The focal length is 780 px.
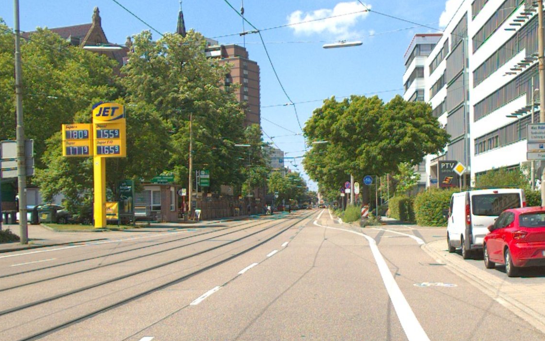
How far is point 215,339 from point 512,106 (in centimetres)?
5302

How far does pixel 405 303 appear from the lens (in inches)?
485

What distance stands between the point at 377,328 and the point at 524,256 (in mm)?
7495

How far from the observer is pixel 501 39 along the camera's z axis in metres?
61.4

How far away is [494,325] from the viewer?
9972mm

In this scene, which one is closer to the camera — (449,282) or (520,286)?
(520,286)

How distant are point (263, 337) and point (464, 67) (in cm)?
7050

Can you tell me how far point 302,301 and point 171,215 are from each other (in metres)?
63.3

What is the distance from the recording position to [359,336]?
9122 mm

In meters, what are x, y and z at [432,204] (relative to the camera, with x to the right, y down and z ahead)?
(9.64, 1.93, 46.30)

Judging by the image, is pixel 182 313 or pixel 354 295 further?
pixel 354 295

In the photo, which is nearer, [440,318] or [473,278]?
[440,318]

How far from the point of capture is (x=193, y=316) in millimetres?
10885

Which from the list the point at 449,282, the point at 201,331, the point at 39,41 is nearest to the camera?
the point at 201,331

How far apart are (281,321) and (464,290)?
5.22 meters

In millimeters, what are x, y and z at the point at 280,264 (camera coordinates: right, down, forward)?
(230, 2375, 20728)

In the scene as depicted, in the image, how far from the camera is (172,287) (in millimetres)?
15307

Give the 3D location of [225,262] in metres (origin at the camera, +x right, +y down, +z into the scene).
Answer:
(-1.30, 2.45, 21.90)

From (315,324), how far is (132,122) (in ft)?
167

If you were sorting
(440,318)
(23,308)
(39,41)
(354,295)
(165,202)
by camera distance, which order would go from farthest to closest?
1. (39,41)
2. (165,202)
3. (354,295)
4. (23,308)
5. (440,318)

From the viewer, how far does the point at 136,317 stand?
1101cm

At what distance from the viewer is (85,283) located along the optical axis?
16.4 m

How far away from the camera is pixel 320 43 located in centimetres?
3395
